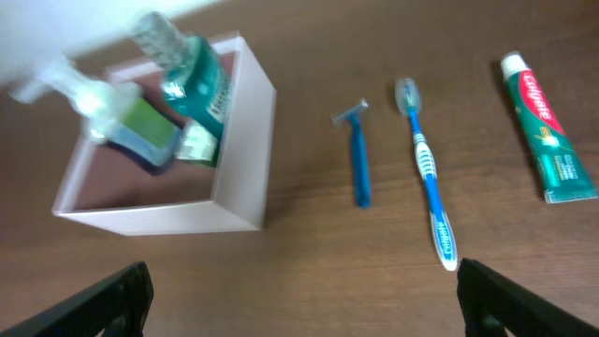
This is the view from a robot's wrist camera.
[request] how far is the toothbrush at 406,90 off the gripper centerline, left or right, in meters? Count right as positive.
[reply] +0.112
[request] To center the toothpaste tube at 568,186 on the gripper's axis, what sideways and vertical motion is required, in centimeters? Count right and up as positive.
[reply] +21.7, -4.3
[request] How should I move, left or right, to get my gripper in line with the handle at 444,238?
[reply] right
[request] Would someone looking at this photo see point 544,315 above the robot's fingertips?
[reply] no
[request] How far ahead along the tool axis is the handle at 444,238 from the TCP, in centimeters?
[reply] 13.8
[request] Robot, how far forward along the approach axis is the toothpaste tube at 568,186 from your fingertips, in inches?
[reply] 5.6
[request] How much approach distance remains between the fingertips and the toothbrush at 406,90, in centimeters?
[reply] 24.8
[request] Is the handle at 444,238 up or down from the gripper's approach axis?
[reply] down
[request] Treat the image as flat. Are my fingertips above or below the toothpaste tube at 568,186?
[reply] below
